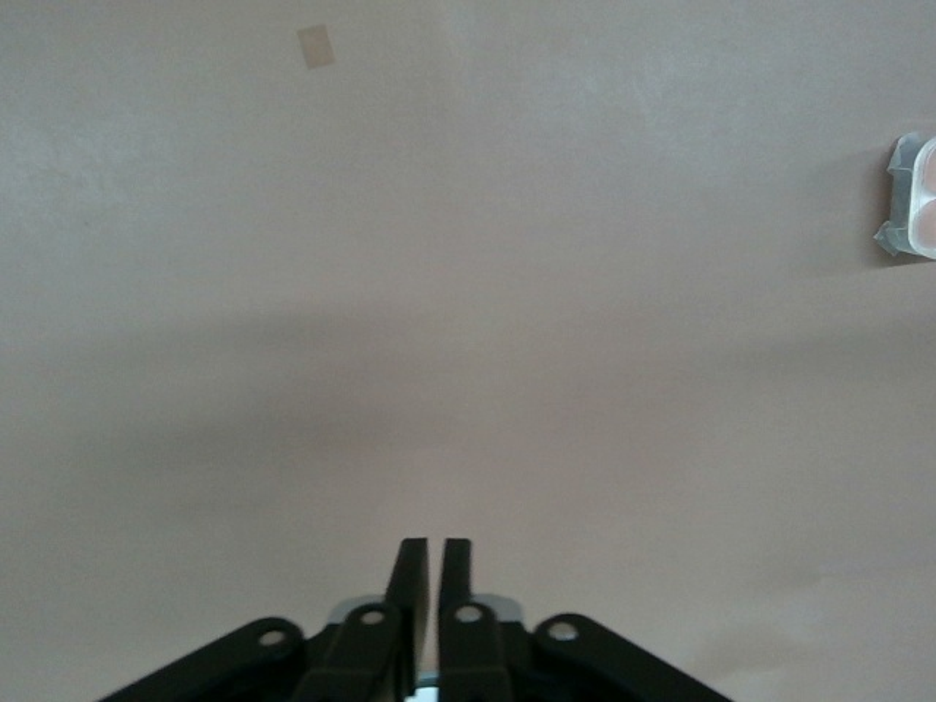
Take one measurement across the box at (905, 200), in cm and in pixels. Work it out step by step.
True span ≈ 10.1 cm
Edges: (905, 135), (905, 253)
Span in the image = 253 - 135 = 118 px
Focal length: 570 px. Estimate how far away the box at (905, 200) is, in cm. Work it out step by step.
Distance from the camera = focal length · true span / span in the image = 570 · 10.1 / 118 = 48.8 cm
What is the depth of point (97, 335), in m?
0.520
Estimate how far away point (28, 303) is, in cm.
51.0
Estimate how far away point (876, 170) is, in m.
0.494
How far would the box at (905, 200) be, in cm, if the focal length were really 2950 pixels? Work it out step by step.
Distance from the camera = focal length · true span / span in the image = 2950 · 10.1 / 118 = 252.5 cm
